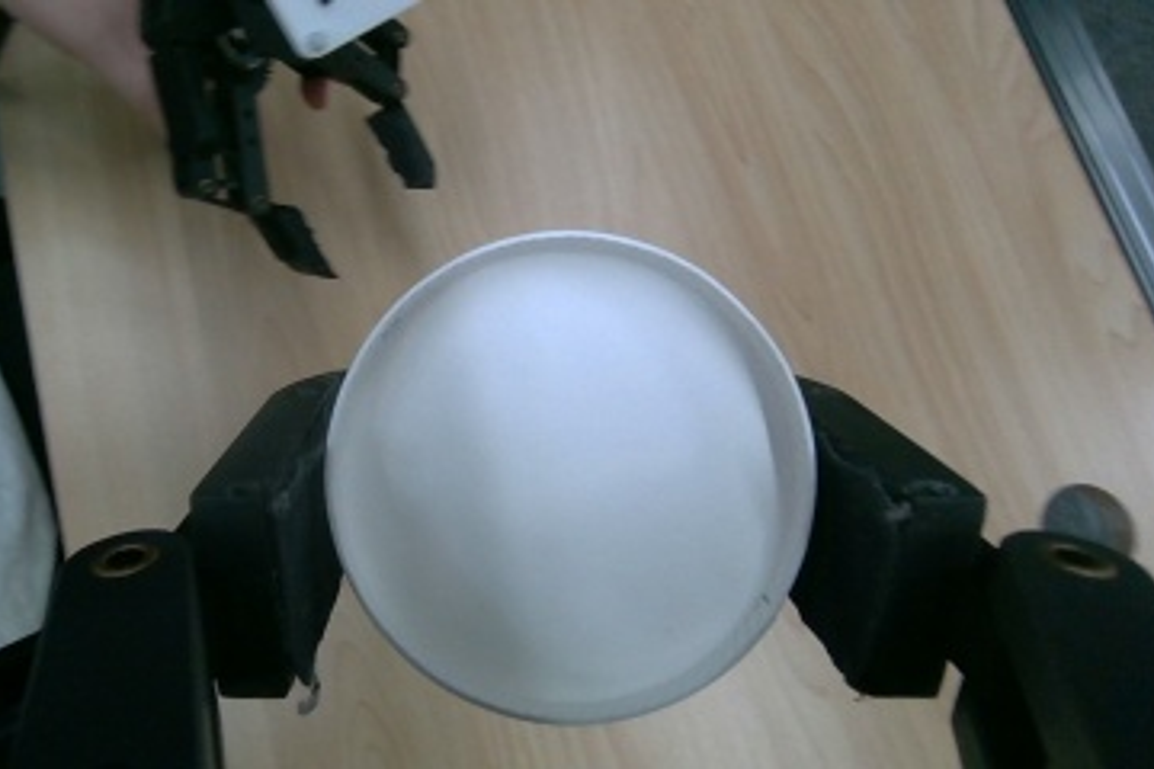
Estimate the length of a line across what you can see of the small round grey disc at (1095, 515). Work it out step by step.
Real size ≈ 4.4 cm
Endpoints: (1049, 501), (1132, 527)
Size in pixels = √((1132 − 1049)² + (527 − 501)²) = 87 px
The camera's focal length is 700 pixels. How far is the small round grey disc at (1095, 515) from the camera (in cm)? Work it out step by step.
Distance = focal length × real size ÷ size in pixels = 700 × 4.4 ÷ 87 = 35.4 cm
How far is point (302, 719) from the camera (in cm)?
34.1
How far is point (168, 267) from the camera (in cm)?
38.1
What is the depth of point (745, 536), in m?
0.079
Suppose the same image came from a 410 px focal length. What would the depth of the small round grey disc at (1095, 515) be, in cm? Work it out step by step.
Distance = focal length × real size ÷ size in pixels = 410 × 4.4 ÷ 87 = 20.7 cm
